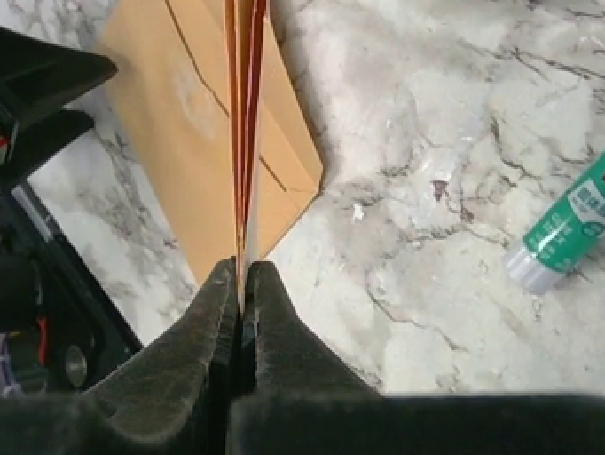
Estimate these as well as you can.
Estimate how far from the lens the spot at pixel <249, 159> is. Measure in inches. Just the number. 5.2
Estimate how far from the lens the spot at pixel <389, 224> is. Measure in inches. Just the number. 12.4
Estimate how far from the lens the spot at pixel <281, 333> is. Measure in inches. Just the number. 4.0
